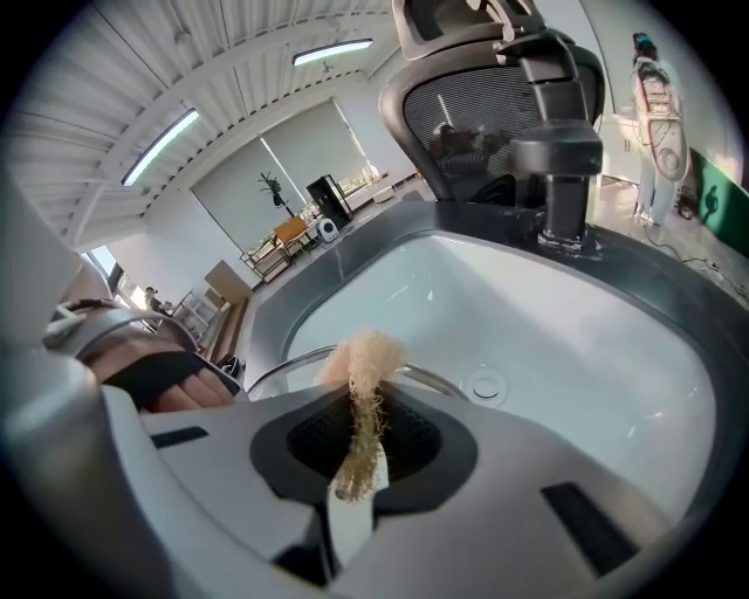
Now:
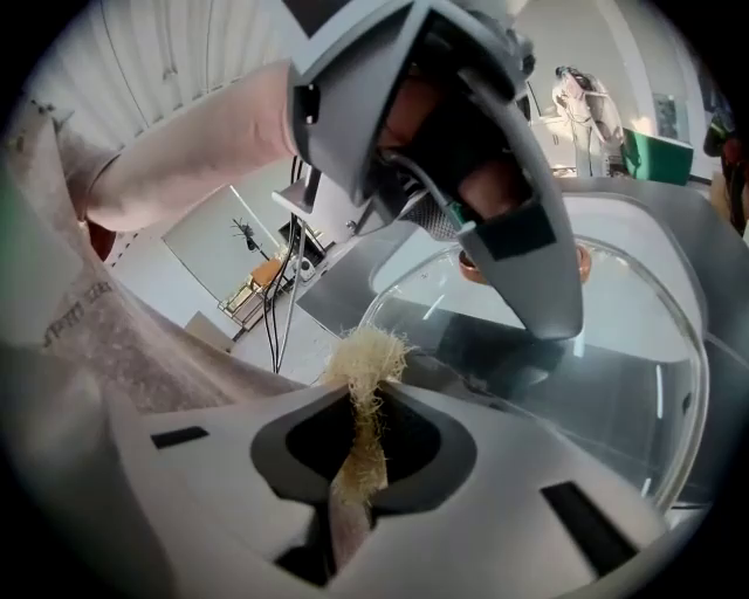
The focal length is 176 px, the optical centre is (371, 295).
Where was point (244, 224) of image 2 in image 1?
[271, 178]
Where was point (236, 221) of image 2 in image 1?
[264, 175]
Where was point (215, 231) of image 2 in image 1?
[243, 183]
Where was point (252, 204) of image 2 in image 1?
[282, 158]
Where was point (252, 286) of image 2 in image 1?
[274, 241]
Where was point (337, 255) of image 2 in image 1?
[363, 220]
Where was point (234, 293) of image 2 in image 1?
[257, 245]
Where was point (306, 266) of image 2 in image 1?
[329, 228]
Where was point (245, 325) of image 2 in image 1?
[265, 278]
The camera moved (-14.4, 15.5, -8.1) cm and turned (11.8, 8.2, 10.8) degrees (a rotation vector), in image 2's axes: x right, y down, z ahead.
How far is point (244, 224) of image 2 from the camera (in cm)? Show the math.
Same point in image 1: (271, 178)
Lens distortion: too large to triangulate
Depth by eye ≈ 293.5 cm
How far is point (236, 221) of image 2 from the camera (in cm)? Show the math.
Same point in image 1: (264, 175)
Lens distortion: too large to triangulate
Depth by eye ≈ 284.7 cm
